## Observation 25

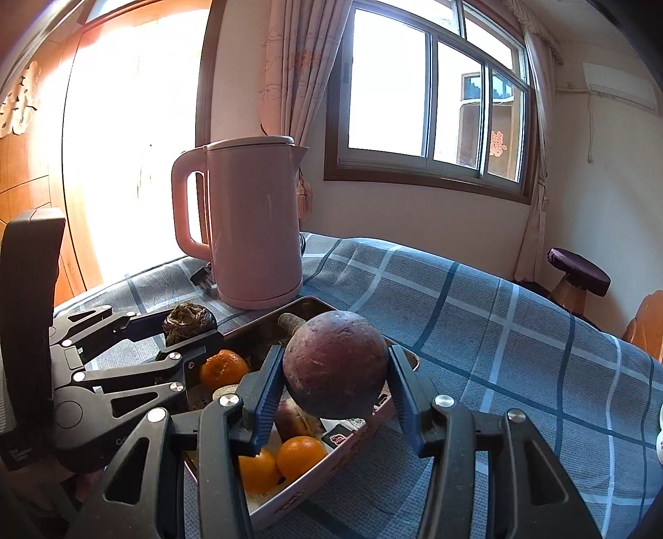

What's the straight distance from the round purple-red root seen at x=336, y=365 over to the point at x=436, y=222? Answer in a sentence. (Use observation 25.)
The round purple-red root seen at x=336, y=365 and the point at x=436, y=222 sit about 146.9 centimeters from each other.
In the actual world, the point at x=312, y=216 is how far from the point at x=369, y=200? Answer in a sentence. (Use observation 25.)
Taking depth into account, the point at x=312, y=216 and the point at x=369, y=200 are 29.2 centimeters apart.
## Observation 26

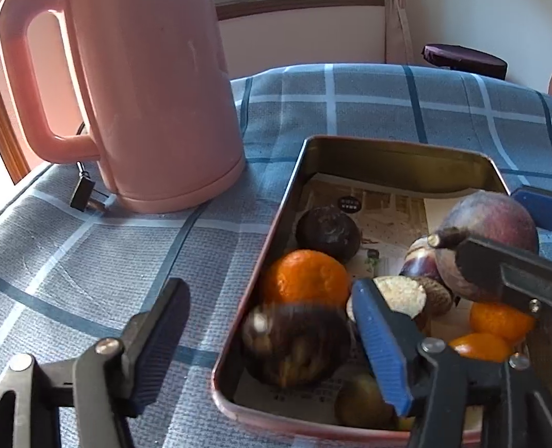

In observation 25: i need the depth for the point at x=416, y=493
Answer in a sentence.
The point at x=416, y=493 appears at a camera distance of 13.8 centimeters.
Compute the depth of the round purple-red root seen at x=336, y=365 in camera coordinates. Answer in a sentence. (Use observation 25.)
Looking through the camera, the round purple-red root seen at x=336, y=365 is about 9.0 centimeters away.
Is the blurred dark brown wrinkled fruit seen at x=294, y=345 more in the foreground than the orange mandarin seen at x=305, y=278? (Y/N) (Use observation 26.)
Y
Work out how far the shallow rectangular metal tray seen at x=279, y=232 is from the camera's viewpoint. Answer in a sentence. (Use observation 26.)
Relative to the camera, the shallow rectangular metal tray seen at x=279, y=232 sits at a depth of 17.0 centimeters.
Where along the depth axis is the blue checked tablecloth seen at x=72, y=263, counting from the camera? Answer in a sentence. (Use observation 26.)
The camera sees the blue checked tablecloth seen at x=72, y=263 at a depth of 21.2 centimeters.
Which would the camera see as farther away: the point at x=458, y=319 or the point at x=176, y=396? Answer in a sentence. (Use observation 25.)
Checking the point at x=458, y=319 against the point at x=176, y=396, the farther from the camera turns out to be the point at x=458, y=319.
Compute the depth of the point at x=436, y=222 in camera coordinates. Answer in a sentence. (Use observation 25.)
The point at x=436, y=222 appears at a camera distance of 137.3 centimeters.
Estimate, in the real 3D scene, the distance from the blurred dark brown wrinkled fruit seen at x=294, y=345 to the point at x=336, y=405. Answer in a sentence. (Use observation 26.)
In the real scene, the blurred dark brown wrinkled fruit seen at x=294, y=345 and the point at x=336, y=405 are separated by 3.8 centimeters, point to point.
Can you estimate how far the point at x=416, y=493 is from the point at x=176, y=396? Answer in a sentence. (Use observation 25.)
The 3D distance between the point at x=176, y=396 and the point at x=416, y=493 comes to 17.8 centimeters.
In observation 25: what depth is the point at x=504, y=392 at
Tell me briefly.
The point at x=504, y=392 is at a depth of 21.9 centimeters.
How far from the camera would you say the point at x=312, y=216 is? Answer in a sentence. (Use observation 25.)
Looking through the camera, the point at x=312, y=216 is about 111.6 centimeters away.
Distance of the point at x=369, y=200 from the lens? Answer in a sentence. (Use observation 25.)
The point at x=369, y=200 has a depth from the camera of 117.3 centimeters.
